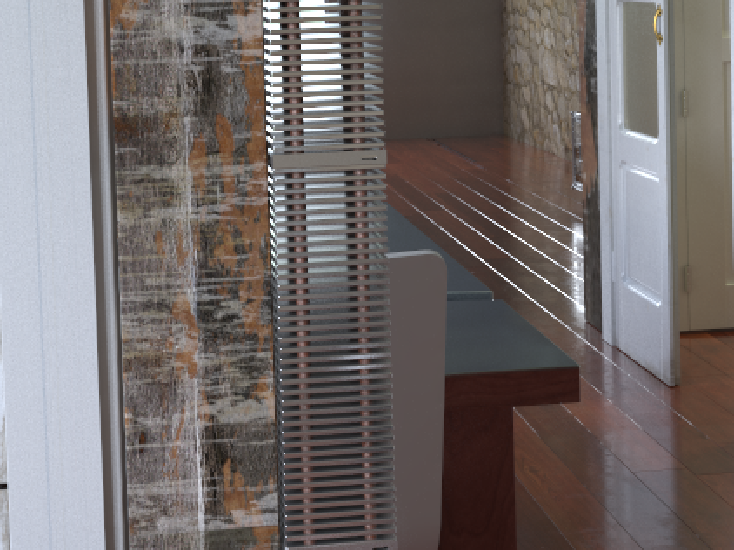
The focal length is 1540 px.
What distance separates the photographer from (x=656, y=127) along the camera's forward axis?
4678mm

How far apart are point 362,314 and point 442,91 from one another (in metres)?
9.97

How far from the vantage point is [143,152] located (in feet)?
4.98

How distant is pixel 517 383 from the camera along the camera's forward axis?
94.6 inches

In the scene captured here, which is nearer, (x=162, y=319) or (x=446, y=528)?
(x=162, y=319)

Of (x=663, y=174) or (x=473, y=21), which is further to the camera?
(x=473, y=21)

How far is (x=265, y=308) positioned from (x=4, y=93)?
34 centimetres

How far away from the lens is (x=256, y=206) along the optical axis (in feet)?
5.07

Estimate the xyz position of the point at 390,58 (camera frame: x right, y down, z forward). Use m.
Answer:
(0.18, -1.59, 11.30)

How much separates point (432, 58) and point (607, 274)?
638 centimetres

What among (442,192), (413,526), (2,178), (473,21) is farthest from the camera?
(473,21)

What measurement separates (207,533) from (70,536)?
0.14 meters

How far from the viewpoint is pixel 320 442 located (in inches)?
62.1

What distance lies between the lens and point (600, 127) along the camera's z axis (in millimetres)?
5133

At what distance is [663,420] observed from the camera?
14.4 ft

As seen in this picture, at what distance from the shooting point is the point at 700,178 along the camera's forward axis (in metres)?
5.24

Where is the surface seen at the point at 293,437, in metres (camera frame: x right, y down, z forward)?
(-0.07, 0.16, 1.59)

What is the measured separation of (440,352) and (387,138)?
9469 millimetres

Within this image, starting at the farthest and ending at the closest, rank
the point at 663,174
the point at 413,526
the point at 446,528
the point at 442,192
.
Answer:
the point at 442,192 → the point at 663,174 → the point at 446,528 → the point at 413,526

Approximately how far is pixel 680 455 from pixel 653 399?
511 millimetres

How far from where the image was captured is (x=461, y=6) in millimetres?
11313

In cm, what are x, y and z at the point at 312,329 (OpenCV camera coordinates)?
(-5, 5, 155)

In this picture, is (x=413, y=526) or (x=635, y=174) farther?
(x=635, y=174)
